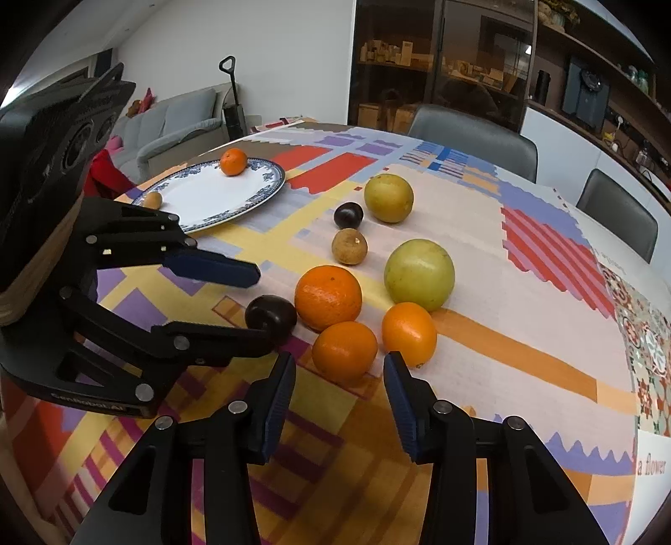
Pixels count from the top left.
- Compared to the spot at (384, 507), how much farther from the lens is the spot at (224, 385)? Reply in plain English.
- It's 4.0 centimeters farther away.
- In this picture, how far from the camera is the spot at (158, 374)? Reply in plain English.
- Estimated at 7.9 centimeters.
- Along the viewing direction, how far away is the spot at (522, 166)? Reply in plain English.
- That's 49.3 centimeters.
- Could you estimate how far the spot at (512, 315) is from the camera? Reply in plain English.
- Close to 17.5 centimeters.
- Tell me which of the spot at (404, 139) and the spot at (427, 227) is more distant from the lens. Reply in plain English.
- The spot at (404, 139) is deeper.
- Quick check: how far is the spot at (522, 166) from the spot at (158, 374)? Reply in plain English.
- I'd say 77.2 centimeters.
